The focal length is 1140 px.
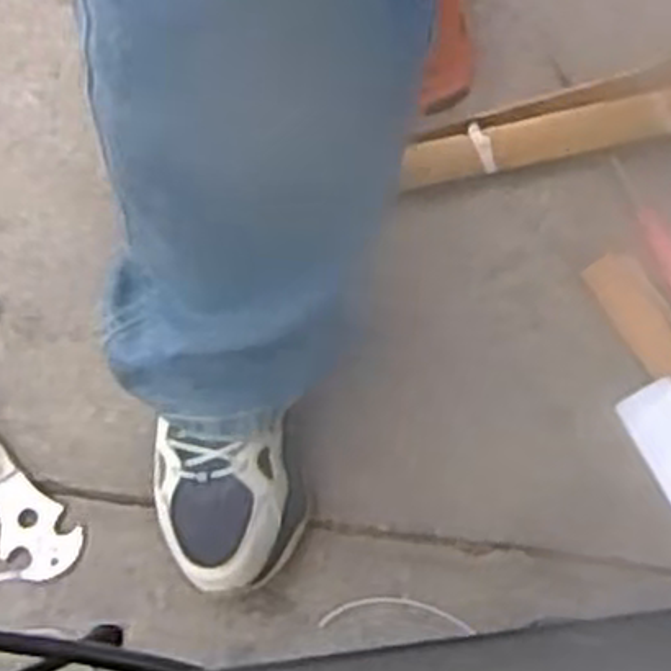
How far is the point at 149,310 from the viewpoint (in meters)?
0.817

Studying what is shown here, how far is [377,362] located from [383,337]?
2.3 centimetres

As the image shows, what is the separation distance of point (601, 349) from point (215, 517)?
13.34 inches

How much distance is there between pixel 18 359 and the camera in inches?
40.13

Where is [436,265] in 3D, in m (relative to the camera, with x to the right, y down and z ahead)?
(0.090, -0.060, 1.005)

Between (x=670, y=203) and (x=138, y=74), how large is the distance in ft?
1.895

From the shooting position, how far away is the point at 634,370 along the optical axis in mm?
909

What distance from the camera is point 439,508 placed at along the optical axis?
0.911 meters

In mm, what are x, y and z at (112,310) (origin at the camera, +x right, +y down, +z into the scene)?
(-149, -16, 822)

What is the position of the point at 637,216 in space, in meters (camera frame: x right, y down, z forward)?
(0.264, -0.104, 0.975)

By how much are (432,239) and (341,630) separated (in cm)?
35.2

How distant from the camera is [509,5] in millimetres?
1080

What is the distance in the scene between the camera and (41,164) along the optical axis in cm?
110.4

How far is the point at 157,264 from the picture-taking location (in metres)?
0.764

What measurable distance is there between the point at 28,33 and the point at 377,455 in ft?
1.813

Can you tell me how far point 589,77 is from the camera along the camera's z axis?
1.041 m

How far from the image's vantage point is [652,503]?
85.9 cm

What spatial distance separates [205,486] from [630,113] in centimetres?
50.3
